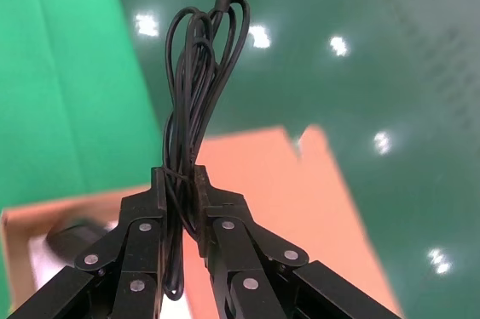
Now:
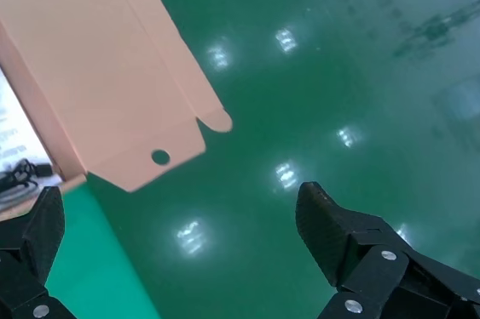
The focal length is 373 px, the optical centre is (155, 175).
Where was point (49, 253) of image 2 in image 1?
on the gripper
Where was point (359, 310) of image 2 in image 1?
on the gripper
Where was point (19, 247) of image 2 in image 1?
on the gripper
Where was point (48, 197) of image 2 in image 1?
on the gripper
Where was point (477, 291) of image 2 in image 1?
on the gripper
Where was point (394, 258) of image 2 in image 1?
on the gripper
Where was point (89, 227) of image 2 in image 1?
out of view
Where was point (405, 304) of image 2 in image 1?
on the gripper
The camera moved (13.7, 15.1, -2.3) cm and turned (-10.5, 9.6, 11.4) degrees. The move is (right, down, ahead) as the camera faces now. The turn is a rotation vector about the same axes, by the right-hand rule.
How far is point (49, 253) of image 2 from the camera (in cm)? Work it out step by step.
In image 1: it moves with the camera, so can't triangulate
Depth by eye ≈ 12.9 cm
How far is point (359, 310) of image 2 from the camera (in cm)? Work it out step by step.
In image 1: it moves with the camera, so can't triangulate
Depth by eye ≈ 7.8 cm
